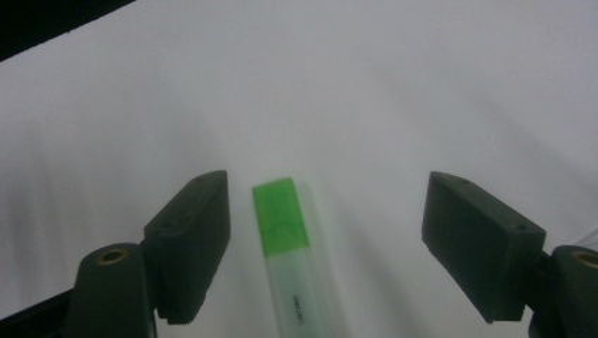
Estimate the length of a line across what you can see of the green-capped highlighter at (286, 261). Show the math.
Physical size ≈ 2.3 cm
Opposite edges: (266, 266), (310, 256)
Apparent size = √((310 − 266)² + (266 − 256)²) = 45 px
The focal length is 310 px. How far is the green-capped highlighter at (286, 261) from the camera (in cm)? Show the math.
Distance from the camera = focal length × physical size / apparent size = 310 × 2.3 / 45 = 15.8 cm
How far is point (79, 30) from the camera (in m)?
0.279
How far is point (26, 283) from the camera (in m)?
0.187
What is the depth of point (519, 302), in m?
0.069
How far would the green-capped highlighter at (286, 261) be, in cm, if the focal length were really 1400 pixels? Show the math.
Distance from the camera = focal length × physical size / apparent size = 1400 × 2.3 / 45 = 71.6 cm
